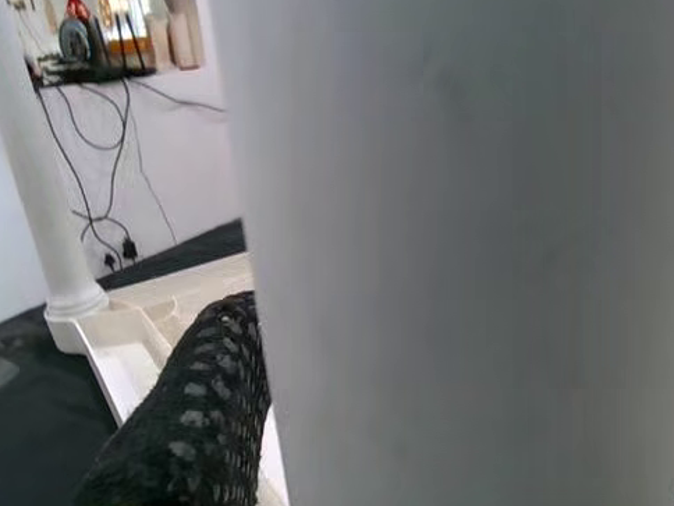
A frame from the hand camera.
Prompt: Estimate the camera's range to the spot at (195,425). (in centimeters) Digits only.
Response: 6.1

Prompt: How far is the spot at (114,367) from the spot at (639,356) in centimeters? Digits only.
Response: 39.2

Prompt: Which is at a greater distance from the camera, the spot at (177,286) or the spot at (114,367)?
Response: spot at (177,286)

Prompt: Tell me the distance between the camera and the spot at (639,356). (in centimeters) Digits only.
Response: 5.0

